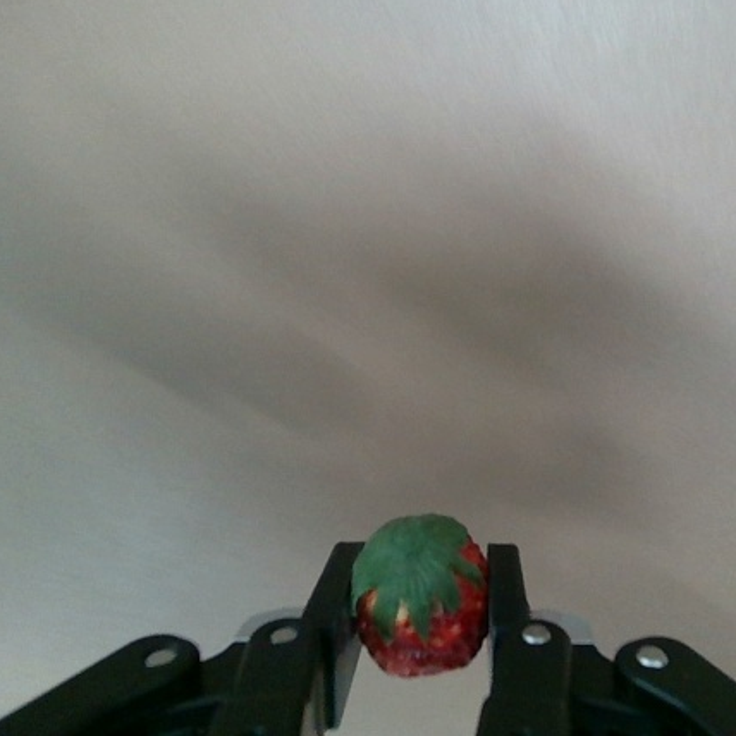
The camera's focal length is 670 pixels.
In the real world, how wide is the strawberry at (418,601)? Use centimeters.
2.7cm

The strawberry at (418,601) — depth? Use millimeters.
128mm

